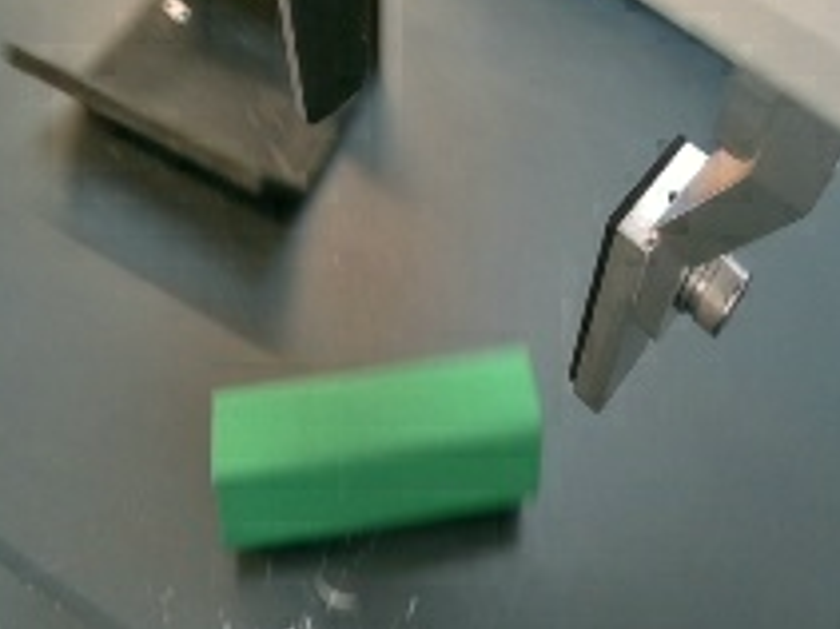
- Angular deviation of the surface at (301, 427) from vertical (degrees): 89
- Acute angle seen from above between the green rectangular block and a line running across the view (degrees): 9
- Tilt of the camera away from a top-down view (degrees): 35
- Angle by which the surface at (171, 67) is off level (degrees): 0
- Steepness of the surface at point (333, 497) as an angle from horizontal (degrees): 63
